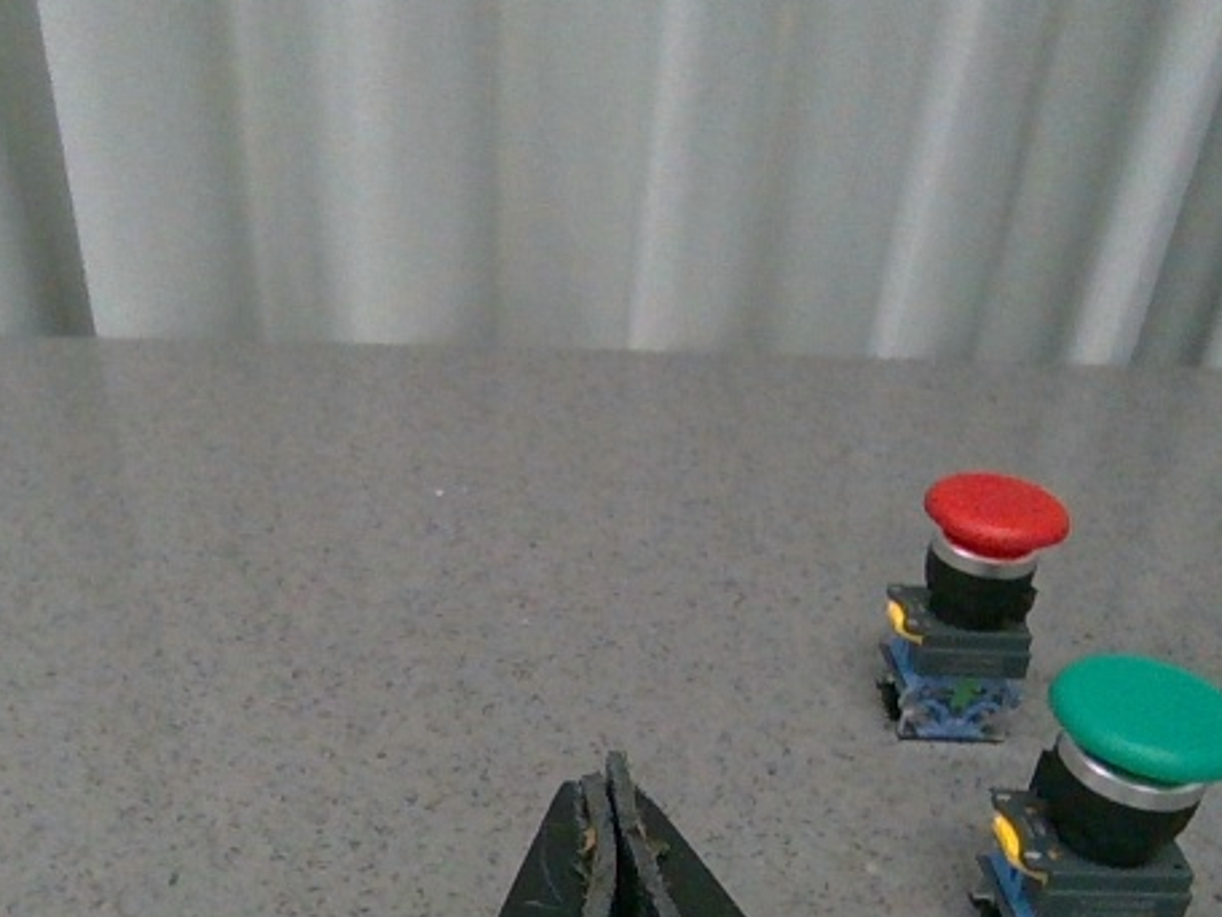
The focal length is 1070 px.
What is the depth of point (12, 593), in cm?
39.7
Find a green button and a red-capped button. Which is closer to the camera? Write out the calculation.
Green button: pixel (1142, 714), depth ~ 21.6 cm
Red-capped button: pixel (1000, 518), depth ~ 29.1 cm
Comparison: 21.6 < 29.1
Answer: green button
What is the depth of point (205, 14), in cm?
55.7
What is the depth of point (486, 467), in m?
0.492
